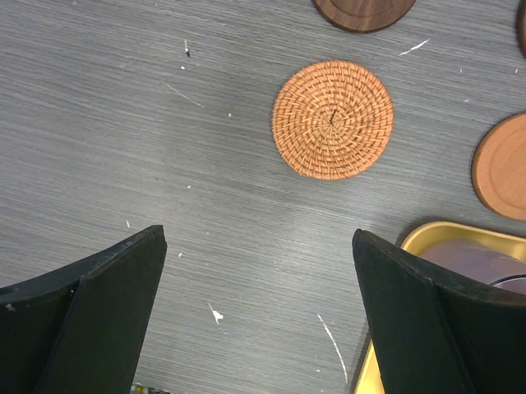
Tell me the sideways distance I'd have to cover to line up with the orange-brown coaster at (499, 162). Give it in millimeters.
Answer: Best guess: 196 mm right.
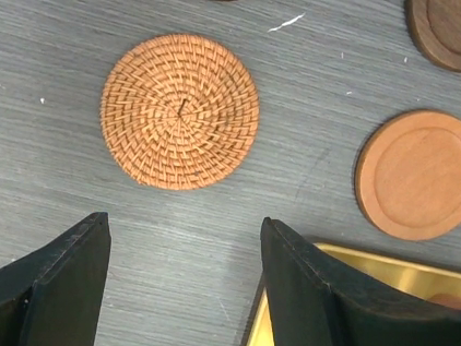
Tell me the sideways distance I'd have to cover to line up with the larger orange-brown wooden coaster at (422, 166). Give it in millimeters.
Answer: Best guess: 157 mm right.
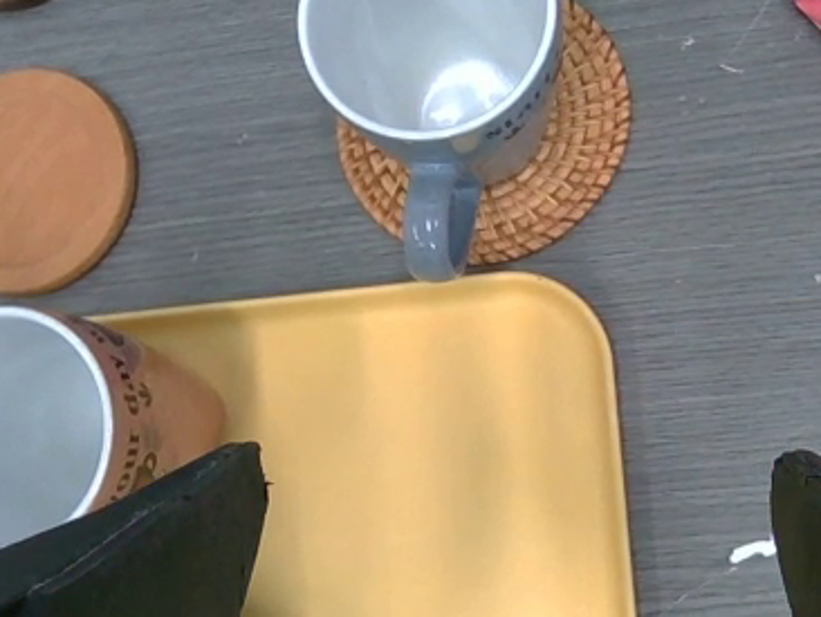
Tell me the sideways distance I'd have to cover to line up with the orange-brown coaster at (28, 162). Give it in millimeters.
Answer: Best guess: 190 mm left.
